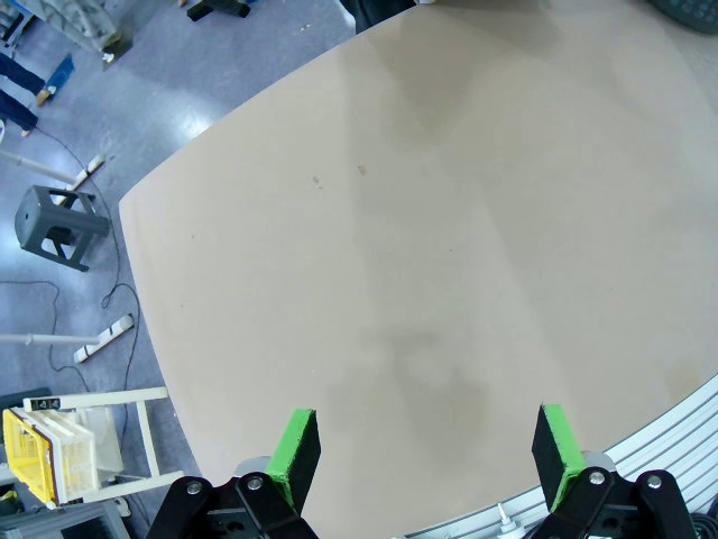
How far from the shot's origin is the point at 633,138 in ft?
1.207

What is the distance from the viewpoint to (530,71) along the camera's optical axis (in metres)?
0.411

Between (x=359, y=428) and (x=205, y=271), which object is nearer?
(x=359, y=428)

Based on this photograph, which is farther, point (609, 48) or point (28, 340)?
point (28, 340)

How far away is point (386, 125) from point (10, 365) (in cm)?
301.5

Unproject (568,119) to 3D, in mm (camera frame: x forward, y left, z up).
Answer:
(393, -238, 175)

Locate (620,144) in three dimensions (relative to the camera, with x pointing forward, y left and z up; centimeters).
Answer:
(37.2, -29.5, 14.7)

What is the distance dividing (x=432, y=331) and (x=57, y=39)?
387.6cm

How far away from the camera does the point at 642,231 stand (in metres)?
0.358

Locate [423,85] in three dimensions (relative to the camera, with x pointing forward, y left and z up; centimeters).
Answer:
(44.8, -7.9, 22.7)

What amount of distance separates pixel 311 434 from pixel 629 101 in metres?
0.489

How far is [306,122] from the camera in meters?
0.488

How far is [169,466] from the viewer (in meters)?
1.500

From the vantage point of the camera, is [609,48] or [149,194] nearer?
[609,48]

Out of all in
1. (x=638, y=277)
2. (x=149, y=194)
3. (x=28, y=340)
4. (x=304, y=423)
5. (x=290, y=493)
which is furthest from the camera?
(x=28, y=340)

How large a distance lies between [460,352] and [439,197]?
0.546 feet

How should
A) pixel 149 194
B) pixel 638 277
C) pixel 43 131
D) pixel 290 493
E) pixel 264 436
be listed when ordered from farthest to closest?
pixel 43 131 > pixel 149 194 > pixel 264 436 > pixel 638 277 > pixel 290 493

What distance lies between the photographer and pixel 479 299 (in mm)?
405

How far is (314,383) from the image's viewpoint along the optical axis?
0.447 m

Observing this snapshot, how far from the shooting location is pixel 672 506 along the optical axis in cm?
6.2

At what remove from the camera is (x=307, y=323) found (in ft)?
1.501

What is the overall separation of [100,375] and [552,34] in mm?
2168

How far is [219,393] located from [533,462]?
381 mm
